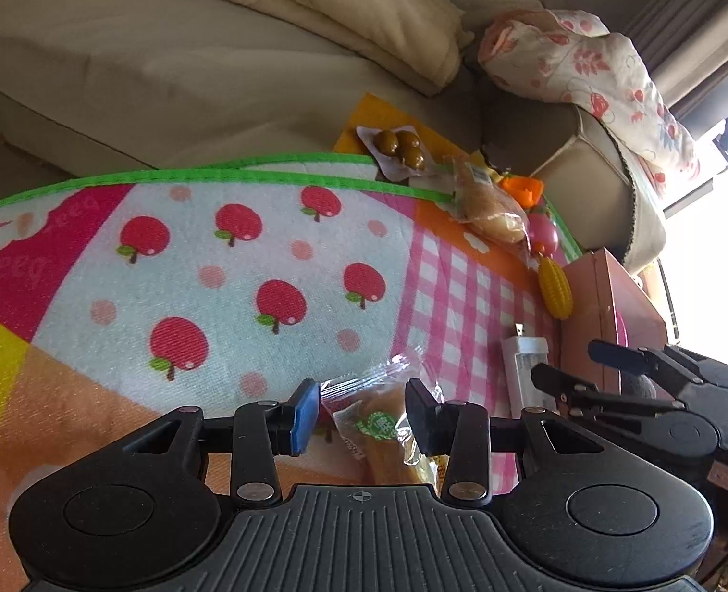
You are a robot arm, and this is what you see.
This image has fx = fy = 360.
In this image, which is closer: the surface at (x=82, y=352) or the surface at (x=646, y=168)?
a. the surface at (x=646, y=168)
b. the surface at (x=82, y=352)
b

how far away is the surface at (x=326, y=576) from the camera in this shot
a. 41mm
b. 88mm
a

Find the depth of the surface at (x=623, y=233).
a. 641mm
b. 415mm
b

